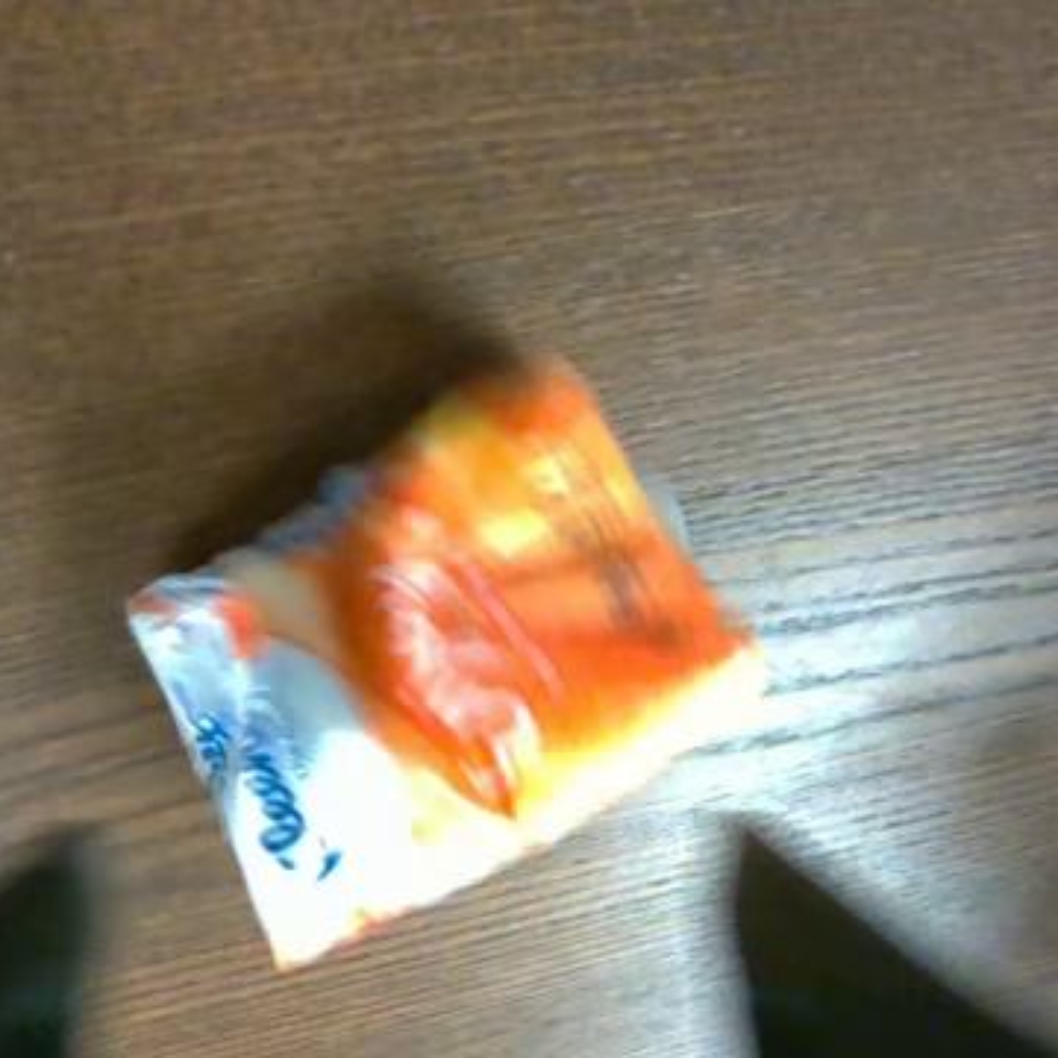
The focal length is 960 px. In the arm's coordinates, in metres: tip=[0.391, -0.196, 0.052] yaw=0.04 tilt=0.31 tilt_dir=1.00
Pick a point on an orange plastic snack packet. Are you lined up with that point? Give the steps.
Orange plastic snack packet: pixel (448, 662)
Where the gripper would land: (389, 816)
Gap right in the picture ~ 0.008 m
Gap up in the picture ~ 0.016 m
Picture right, in the arm's axes = (cos(yaw), sin(yaw)) = (cos(0.04), sin(0.04)) = (0.999, 0.040)
Picture up, in the arm's axes = (-sin(yaw), cos(yaw)) = (-0.040, 0.999)
Move = gap right * picture right + gap up * picture up = 0.008 * (0.999, 0.040) + 0.016 * (-0.040, 0.999) = (0.007, 0.016) m
Target = tip + move = (0.391, -0.196) + (0.007, 0.016) = (0.398, -0.180) m
Distance to move = sqrt(0.007**2 + 0.016**2) = 0.017 m
Lined up (within 0.02 m)? 0.017 < 0.02, so yes
